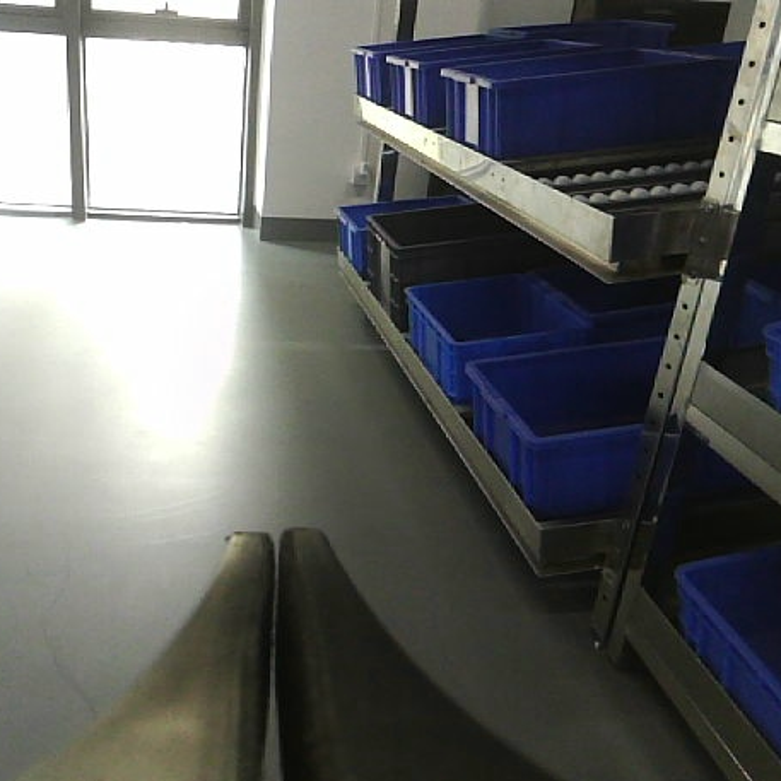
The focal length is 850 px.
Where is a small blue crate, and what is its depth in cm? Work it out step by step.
Position in the image: (467, 320)
Opposite edges: (421, 354), (543, 290)
Apparent span = √((543 - 421)² + (354 - 290)²) = 138 px
Real span ≈ 34.9 cm
Distance from the camera = focal length × real span / apparent span = 850 × 34.9 / 138 = 215.0 cm
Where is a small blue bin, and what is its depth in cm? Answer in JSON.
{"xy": [557, 414], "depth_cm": 175.1}
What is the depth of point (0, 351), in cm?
261.3
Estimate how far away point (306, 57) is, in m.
3.616
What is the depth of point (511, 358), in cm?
171.3
